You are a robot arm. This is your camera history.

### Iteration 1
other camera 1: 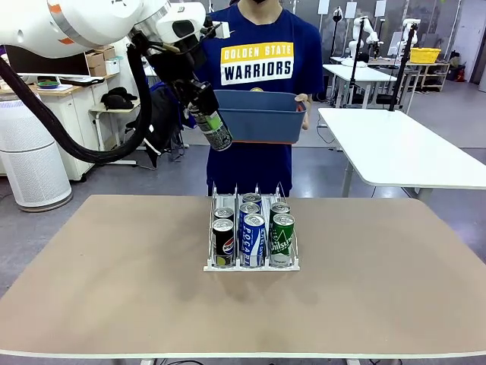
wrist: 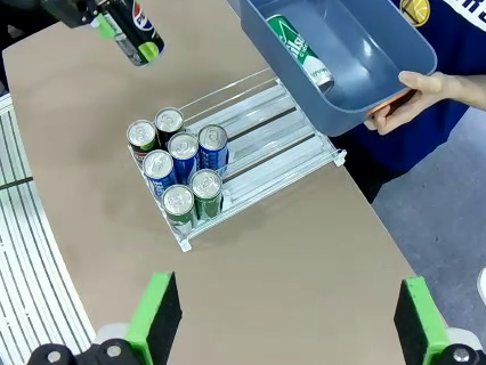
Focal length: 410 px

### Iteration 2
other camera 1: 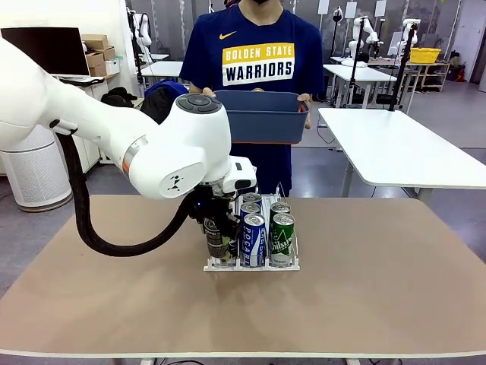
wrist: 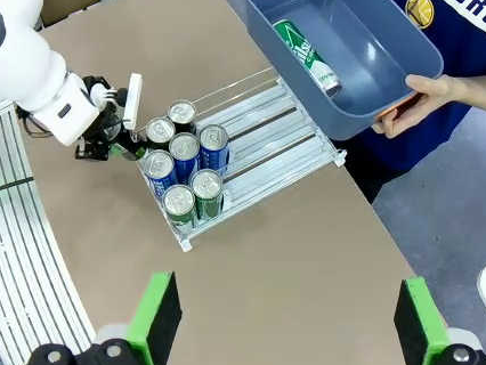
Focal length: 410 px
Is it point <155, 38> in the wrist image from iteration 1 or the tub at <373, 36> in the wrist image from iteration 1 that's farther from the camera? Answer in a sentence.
The tub at <373, 36> in the wrist image from iteration 1 is further.
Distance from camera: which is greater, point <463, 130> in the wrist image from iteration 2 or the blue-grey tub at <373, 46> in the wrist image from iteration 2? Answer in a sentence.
I'd go with point <463, 130> in the wrist image from iteration 2.
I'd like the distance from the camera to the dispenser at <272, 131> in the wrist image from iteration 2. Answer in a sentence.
It's roughly 86.3 cm from the lens.
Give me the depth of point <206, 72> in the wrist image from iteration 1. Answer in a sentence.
It's about 91.4 cm away.
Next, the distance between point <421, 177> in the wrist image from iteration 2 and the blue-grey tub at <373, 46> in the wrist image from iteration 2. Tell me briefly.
About 137.7 cm, straight-line.
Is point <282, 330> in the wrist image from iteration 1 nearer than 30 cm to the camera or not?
No.
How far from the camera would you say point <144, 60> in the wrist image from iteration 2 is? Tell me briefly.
Depth: 92.0 cm.
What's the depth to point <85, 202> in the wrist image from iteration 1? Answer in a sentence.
It's roughly 79.0 cm from the lens.
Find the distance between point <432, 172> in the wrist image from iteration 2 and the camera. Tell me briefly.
185.3 cm or so.
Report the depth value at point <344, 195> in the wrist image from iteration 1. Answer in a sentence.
That's 81.7 cm.
